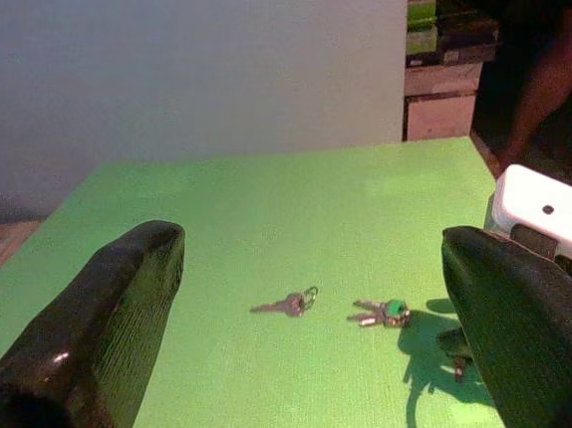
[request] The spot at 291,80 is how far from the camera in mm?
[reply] 549 millimetres
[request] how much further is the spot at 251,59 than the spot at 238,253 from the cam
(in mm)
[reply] 95 millimetres
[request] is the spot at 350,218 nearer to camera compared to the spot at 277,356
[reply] no
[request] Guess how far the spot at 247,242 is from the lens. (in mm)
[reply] 456 millimetres
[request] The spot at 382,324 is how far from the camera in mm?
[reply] 349 millimetres
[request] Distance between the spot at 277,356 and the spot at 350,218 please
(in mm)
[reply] 194 millimetres
